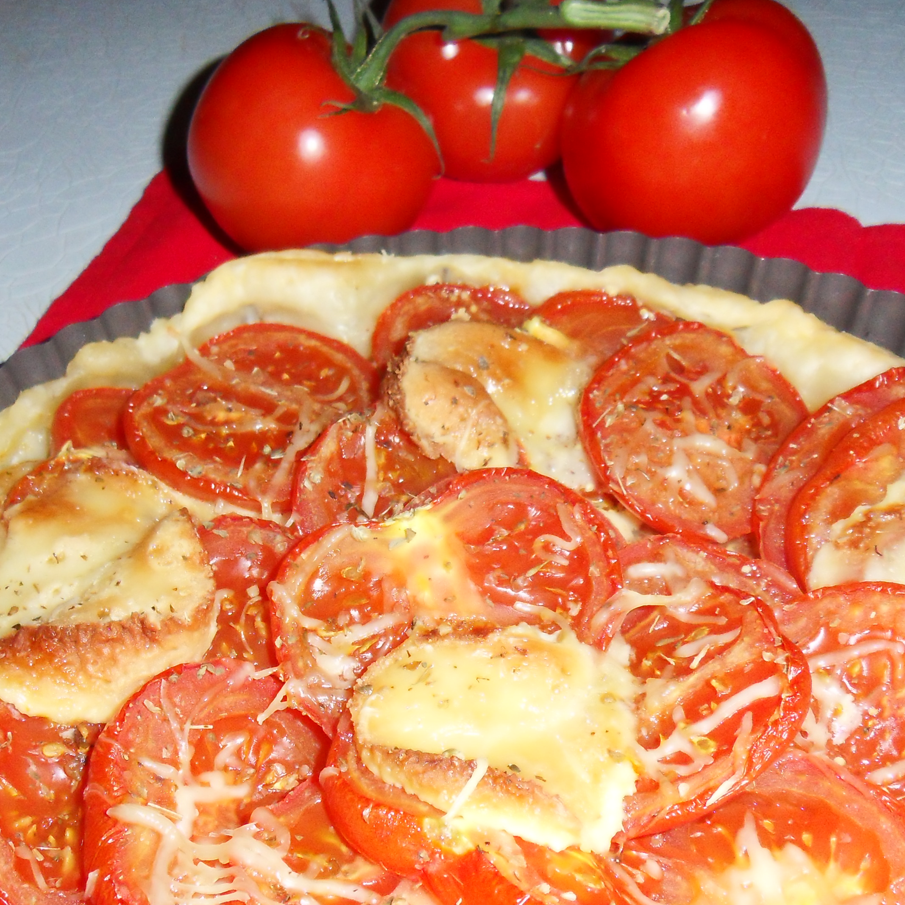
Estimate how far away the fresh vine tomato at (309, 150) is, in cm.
30.9
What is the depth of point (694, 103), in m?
0.27
